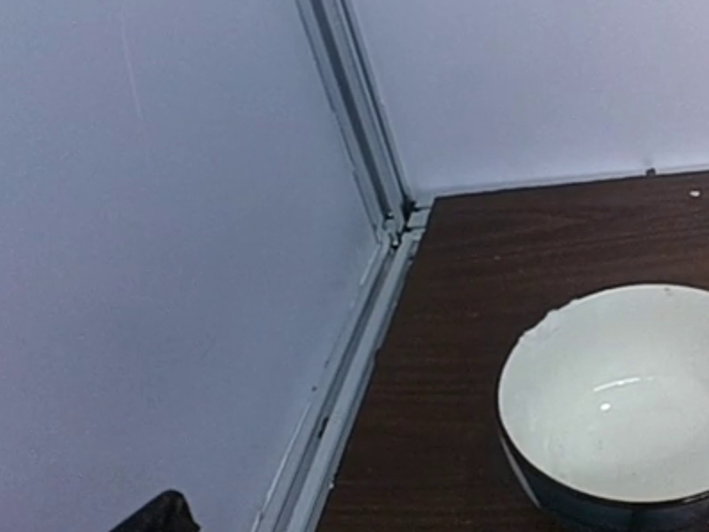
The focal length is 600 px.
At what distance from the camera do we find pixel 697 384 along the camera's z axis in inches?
8.80

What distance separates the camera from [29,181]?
21.1 cm

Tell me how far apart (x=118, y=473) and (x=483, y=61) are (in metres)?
0.38

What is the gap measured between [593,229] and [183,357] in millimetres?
277

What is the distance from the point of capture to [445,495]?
263 millimetres

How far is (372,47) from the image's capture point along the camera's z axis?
0.46m

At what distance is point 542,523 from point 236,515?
15.8cm

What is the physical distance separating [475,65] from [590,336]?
0.27m

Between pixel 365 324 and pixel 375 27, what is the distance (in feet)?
0.76

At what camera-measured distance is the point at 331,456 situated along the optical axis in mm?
306

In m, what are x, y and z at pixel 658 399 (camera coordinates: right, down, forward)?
(0.130, 0.060, 0.233)

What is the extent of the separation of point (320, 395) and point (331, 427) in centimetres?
4.1

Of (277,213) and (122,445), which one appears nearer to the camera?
(122,445)

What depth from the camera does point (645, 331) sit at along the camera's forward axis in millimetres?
239

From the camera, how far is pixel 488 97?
0.45 meters

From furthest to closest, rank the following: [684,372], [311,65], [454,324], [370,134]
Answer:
1. [370,134]
2. [311,65]
3. [454,324]
4. [684,372]

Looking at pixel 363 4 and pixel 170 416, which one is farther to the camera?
pixel 363 4

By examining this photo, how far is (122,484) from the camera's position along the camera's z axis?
0.24m

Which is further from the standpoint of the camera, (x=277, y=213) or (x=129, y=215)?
(x=277, y=213)

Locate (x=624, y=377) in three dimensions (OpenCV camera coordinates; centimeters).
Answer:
(11.7, 5.1, 24.2)

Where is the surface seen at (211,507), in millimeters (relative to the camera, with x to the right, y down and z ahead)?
(-74, 122, 284)

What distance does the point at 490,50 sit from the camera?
1.414ft

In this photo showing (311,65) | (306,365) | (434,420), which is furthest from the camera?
(311,65)
